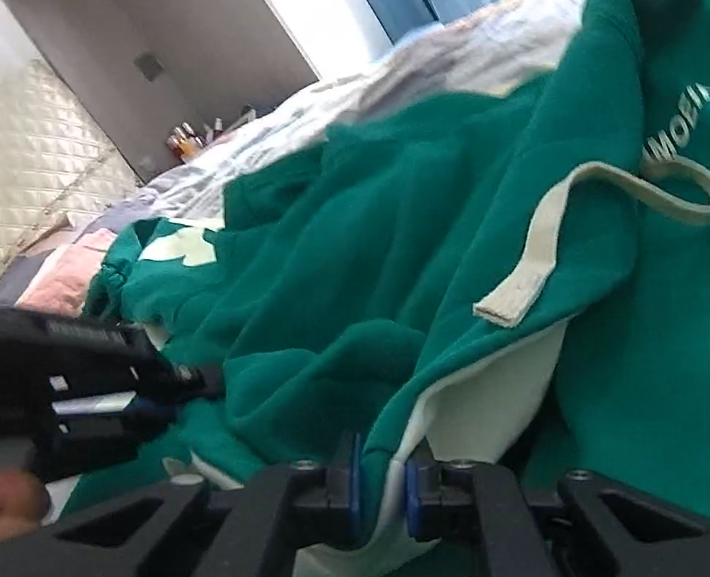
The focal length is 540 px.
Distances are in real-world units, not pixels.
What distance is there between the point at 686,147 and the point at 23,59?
1.633m

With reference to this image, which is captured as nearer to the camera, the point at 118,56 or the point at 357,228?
the point at 357,228

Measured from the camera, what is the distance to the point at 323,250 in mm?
321

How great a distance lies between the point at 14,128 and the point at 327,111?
91.8cm

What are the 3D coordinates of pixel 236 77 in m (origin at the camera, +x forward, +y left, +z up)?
(1.656, 0.394, 0.697)

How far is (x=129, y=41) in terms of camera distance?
5.197 feet

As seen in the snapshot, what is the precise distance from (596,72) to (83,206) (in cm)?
135.4

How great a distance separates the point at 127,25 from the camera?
1587 millimetres

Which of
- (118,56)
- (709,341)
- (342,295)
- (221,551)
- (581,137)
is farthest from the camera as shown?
(118,56)

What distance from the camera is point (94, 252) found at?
0.891 meters

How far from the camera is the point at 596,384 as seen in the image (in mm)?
189

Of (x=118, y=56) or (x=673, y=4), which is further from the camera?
(x=118, y=56)

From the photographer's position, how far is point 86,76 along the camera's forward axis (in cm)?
141.4

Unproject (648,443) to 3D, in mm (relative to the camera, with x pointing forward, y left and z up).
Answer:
(161, -101, -53)

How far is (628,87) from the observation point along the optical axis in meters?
0.257

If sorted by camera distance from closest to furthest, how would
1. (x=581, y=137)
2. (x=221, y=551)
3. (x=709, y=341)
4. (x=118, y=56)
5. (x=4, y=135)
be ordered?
(x=221, y=551) < (x=709, y=341) < (x=581, y=137) < (x=4, y=135) < (x=118, y=56)

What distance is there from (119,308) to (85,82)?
114.3 centimetres

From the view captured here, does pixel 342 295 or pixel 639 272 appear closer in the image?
pixel 639 272

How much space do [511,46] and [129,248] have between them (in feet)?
1.858

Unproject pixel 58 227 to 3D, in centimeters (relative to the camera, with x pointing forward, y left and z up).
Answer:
(120.0, 74.1, 16.0)

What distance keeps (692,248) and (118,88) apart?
1.712 metres

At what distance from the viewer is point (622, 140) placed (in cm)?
23.8

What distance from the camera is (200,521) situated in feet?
0.266
